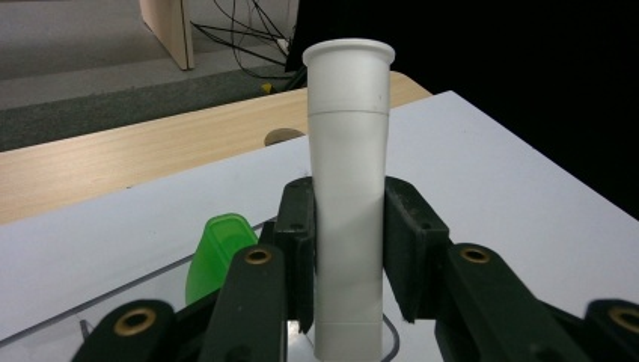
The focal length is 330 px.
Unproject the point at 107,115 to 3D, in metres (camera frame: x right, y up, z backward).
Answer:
(-0.824, 0.257, -1.264)

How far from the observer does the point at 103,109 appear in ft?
4.202

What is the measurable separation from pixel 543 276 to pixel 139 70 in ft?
5.571

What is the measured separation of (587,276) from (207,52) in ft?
5.962

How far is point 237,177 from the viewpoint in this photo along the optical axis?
0.269 metres

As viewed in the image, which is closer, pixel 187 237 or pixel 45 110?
pixel 187 237

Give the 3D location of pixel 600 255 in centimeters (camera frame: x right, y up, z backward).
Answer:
(24.6, -6.5, -28.4)

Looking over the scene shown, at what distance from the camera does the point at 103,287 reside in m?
0.192

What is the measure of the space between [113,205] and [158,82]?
56.31 inches

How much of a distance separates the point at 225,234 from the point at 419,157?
274 millimetres

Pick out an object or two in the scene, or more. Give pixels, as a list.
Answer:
- white tube (348, 187)

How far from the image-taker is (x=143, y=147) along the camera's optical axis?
302 millimetres

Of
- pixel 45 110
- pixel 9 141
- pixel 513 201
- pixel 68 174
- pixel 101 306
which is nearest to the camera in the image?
pixel 101 306

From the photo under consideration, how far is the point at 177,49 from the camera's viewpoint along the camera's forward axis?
59.66 inches

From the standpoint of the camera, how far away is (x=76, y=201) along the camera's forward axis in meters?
0.249

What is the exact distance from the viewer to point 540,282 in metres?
0.252

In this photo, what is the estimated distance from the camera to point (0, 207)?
0.236m

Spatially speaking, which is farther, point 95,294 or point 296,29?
point 296,29
